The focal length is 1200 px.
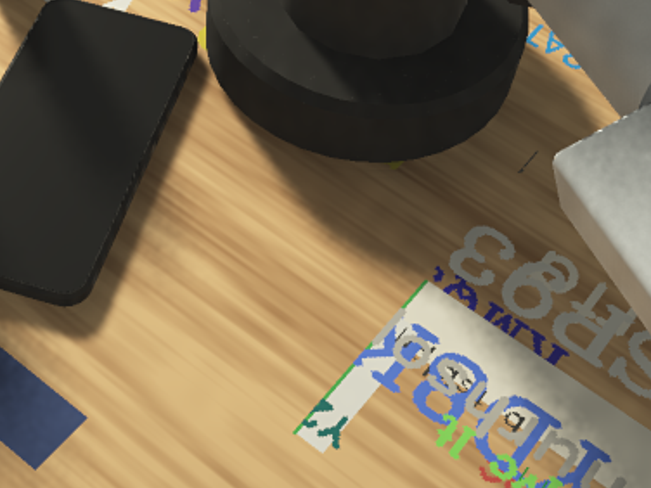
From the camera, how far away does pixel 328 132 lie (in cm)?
47.4

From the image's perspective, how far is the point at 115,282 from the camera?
44.5cm

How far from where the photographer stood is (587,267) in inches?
18.69

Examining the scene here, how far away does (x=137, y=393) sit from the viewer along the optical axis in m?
0.42

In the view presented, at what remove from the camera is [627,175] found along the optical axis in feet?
1.04

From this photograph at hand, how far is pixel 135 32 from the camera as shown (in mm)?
507

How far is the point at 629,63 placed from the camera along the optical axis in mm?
331

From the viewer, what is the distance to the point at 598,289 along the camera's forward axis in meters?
0.47
